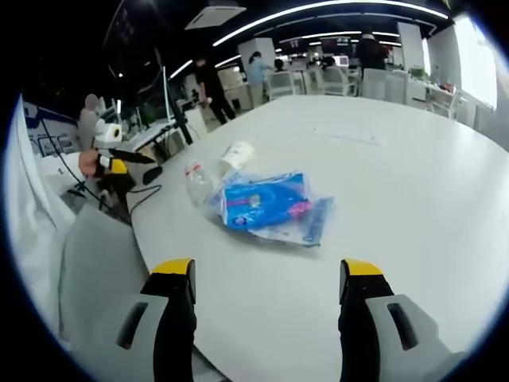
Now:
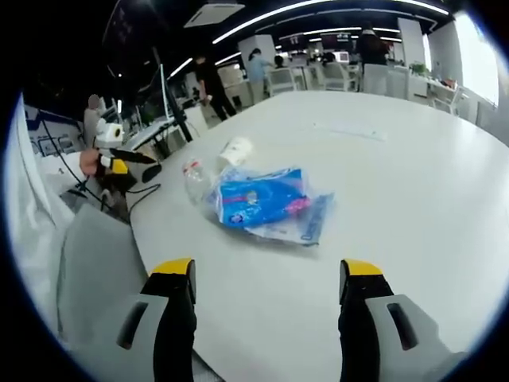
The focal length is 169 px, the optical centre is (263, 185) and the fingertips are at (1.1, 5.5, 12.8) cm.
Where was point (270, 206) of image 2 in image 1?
[273, 209]
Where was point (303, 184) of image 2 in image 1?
[305, 188]
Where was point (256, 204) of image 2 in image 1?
[259, 207]
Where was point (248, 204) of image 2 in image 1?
[251, 207]
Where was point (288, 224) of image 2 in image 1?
[290, 226]
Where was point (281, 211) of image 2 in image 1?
[284, 213]
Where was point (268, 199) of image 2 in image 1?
[271, 202]
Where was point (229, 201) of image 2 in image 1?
[232, 204]
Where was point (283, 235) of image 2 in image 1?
[286, 236]
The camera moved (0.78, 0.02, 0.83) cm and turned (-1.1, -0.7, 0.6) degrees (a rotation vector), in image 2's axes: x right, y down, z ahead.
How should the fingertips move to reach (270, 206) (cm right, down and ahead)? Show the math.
In image 1: (273, 209)
Lens distortion: small
With the camera's turn undone = (273, 209) rotated by (1.1, 0.7, -0.6) degrees = (275, 206)
Shift in x = 275 - 270 = 5 px, too small to triangulate
Depth by eye: about 24.7 cm
Right of the camera = (x - centre x) * depth / focal length = (270 - 263) * 24.7 / 169 = 1.0 cm
Down from the camera = (y - centre y) * depth / focal length = (206 - 185) * 24.7 / 169 = 3.1 cm
From the fingertips = (right, down, depth) - fingertips = (1.0, 3.1, 24.7) - (1.1, 5.5, 12.8) = (-0.1, -2.4, 11.9) cm
Between the fingers? no
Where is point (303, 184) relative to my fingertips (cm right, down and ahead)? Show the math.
In image 1: (305, 188)
Lens distortion: small
With the camera's turn undone = (305, 188) rotated by (1.1, 0.7, -0.6) degrees = (307, 184)
Shift in x = 307 - 303 = 4 px, too small to triangulate
Depth by eye: about 25.4 cm
Right of the camera = (x - centre x) * depth / focal length = (303 - 263) * 25.4 / 169 = 6.0 cm
Down from the camera = (y - centre y) * depth / focal length = (184 - 185) * 25.4 / 169 = -0.2 cm
From the fingertips = (right, down, depth) - fingertips = (6.0, -0.2, 25.4) - (1.1, 5.5, 12.8) = (4.9, -5.7, 12.6) cm
Between the fingers? no
